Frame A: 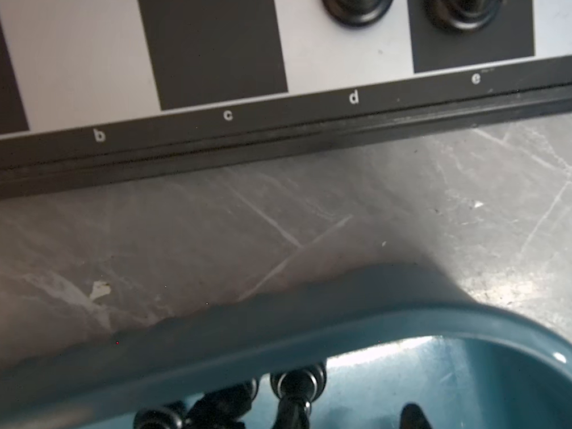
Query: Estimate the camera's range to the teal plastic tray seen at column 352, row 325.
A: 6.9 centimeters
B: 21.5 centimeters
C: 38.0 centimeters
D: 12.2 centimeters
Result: A: 6.9 centimeters
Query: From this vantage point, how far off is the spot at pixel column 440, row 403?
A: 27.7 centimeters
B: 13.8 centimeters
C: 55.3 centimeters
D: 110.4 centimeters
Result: B: 13.8 centimeters
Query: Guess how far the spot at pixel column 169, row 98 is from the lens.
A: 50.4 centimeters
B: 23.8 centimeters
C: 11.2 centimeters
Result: C: 11.2 centimeters
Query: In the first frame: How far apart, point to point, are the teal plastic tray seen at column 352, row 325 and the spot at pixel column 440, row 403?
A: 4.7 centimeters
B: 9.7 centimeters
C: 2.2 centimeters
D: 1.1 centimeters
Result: B: 9.7 centimeters
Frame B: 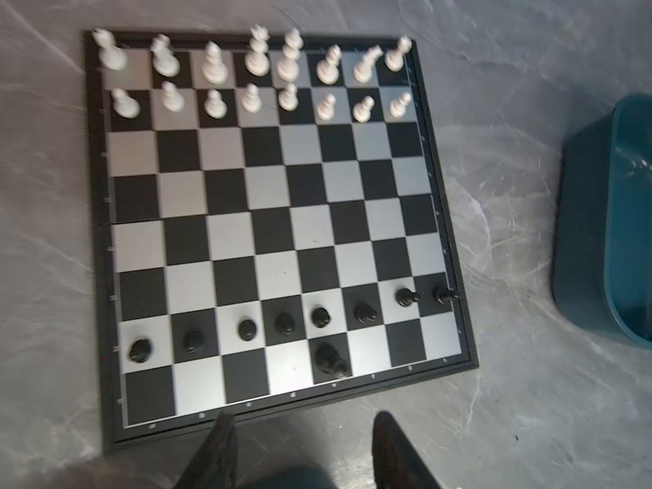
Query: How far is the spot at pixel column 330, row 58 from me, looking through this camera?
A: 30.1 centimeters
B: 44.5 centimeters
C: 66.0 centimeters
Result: A: 30.1 centimeters
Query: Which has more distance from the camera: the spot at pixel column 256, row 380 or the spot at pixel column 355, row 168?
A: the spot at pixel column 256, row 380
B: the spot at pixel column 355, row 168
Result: B: the spot at pixel column 355, row 168
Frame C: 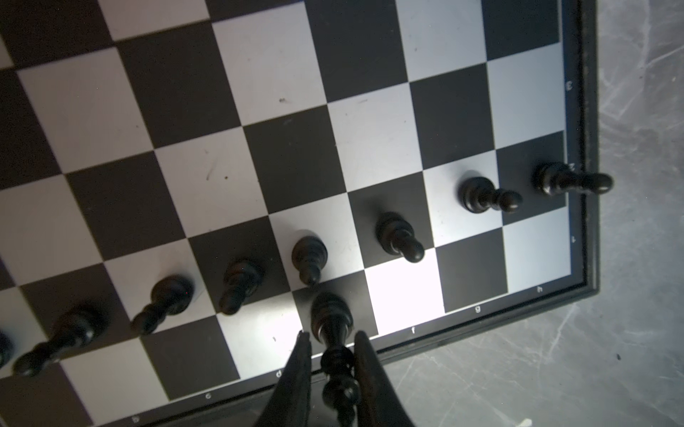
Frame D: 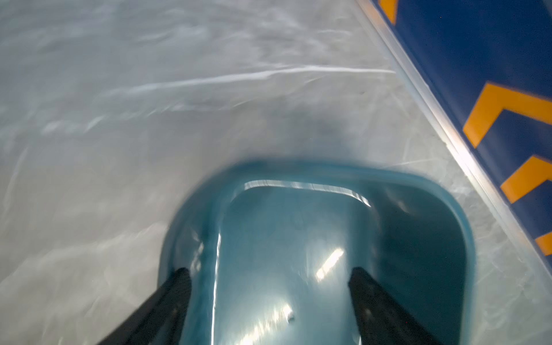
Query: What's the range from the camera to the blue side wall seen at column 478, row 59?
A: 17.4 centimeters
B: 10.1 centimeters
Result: A: 17.4 centimeters
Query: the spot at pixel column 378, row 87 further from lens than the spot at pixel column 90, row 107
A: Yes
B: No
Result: A: Yes
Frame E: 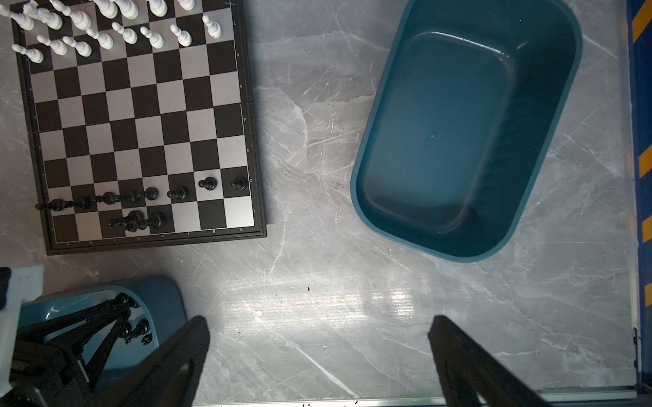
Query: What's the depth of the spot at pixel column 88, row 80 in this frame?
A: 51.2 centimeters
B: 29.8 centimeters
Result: B: 29.8 centimeters
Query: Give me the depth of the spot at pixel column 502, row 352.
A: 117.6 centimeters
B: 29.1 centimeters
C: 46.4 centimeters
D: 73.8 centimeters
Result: B: 29.1 centimeters
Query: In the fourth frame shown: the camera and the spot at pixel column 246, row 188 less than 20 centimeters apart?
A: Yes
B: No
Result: A: Yes
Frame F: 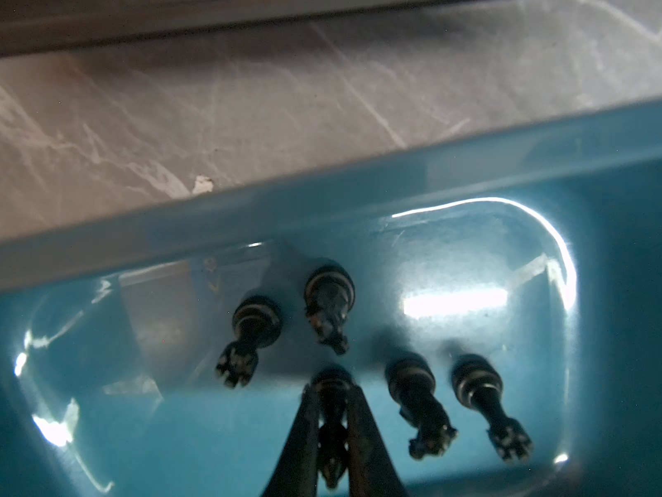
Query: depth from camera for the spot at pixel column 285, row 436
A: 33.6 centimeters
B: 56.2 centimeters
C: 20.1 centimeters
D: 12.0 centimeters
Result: D: 12.0 centimeters
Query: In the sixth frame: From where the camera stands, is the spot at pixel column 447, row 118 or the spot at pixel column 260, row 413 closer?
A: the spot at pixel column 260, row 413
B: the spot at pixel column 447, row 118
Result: B: the spot at pixel column 447, row 118
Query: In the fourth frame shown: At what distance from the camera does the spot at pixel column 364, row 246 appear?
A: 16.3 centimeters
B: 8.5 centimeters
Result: A: 16.3 centimeters
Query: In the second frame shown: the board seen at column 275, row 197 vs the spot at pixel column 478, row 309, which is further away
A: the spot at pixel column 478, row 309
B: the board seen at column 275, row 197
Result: A: the spot at pixel column 478, row 309
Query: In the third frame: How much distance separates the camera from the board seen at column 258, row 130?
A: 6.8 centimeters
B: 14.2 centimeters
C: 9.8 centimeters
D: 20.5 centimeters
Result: C: 9.8 centimeters
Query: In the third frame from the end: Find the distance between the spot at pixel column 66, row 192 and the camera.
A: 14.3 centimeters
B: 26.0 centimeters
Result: A: 14.3 centimeters
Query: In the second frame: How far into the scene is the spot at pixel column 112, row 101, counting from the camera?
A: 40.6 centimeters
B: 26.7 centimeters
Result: B: 26.7 centimeters
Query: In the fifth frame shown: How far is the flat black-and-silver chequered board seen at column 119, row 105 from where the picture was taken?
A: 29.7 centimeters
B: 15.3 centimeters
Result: A: 29.7 centimeters
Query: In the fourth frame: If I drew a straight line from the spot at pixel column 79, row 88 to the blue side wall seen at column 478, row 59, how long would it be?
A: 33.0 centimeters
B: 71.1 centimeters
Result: A: 33.0 centimeters
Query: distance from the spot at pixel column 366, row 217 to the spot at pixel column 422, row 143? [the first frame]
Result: 3.1 centimeters
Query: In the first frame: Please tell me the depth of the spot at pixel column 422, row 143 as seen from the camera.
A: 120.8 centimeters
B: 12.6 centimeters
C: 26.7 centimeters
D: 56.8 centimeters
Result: B: 12.6 centimeters
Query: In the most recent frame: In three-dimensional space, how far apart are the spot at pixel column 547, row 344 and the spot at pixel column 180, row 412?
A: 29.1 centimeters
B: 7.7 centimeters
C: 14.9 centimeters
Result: C: 14.9 centimeters
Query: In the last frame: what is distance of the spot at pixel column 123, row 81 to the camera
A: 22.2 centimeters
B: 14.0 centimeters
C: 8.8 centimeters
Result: C: 8.8 centimeters
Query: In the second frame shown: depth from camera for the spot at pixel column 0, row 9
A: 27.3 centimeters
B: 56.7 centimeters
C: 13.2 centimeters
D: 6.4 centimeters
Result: A: 27.3 centimeters
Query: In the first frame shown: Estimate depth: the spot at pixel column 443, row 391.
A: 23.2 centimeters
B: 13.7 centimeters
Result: B: 13.7 centimeters
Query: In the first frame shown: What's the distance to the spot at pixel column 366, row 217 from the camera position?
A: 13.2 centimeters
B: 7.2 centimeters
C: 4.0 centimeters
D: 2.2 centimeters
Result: A: 13.2 centimeters
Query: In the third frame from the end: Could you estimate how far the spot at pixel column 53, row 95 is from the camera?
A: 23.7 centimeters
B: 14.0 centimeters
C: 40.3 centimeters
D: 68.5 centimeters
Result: B: 14.0 centimeters
